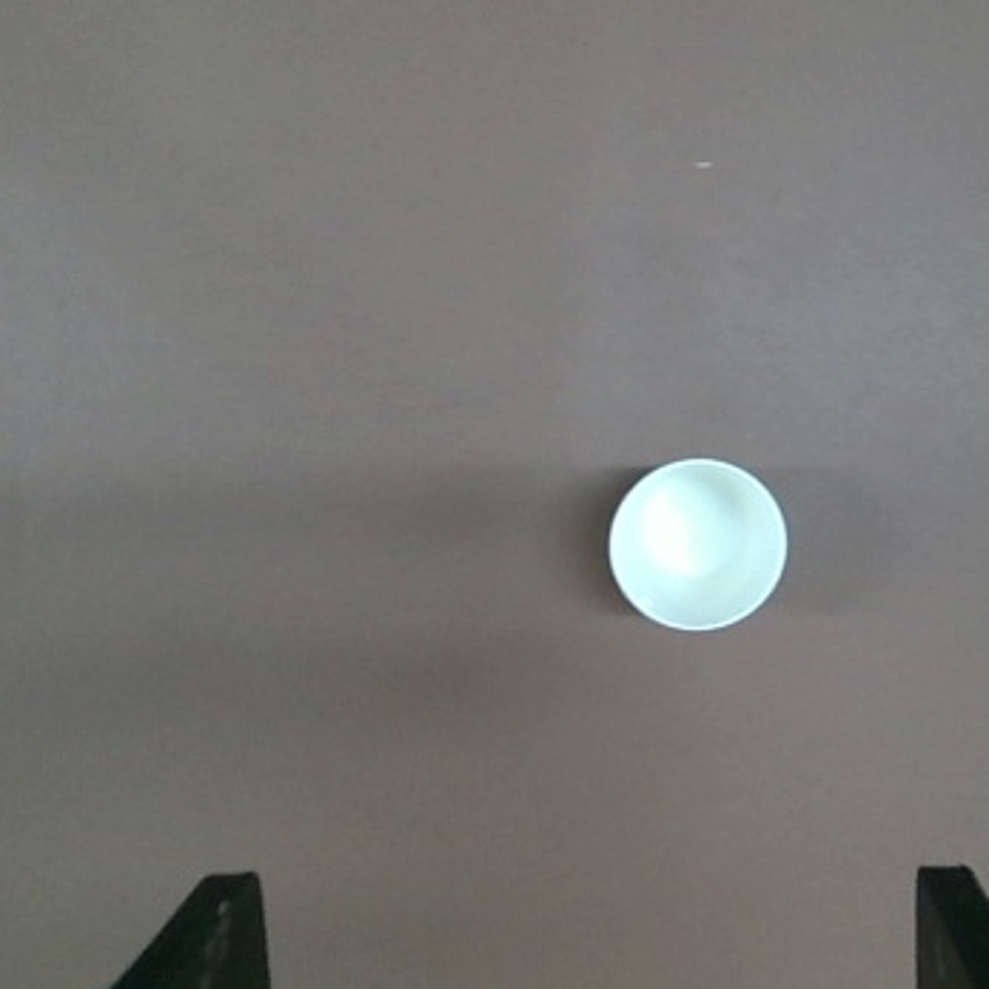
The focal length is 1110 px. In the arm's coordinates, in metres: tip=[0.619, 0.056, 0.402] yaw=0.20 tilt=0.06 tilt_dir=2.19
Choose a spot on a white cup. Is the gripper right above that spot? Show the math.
White cup: at (696, 534)
Going straight down, the gripper lands at: (653, 559)
Error right in the picture ~ 0.022 m
Error up in the picture ~ 0.011 m
Picture right, in the arm's axes = (cos(yaw), sin(yaw)) = (cos(0.20), sin(0.20)) = (0.980, 0.199)
Picture up, in the arm's axes = (-sin(yaw), cos(yaw)) = (-0.199, 0.980)
Move = error right * picture right + error up * picture up = 0.022 * (0.980, 0.199) + 0.011 * (-0.199, 0.980) = (0.019, 0.015) m
New position = tip + move = (0.619, 0.056) + (0.019, 0.015) = (0.638, 0.071) m
Length of the move = sqrt(0.019**2 + 0.015**2) = 0.024 m
Lined up (within 0.02 m)? 0.024 >= 0.02, so no
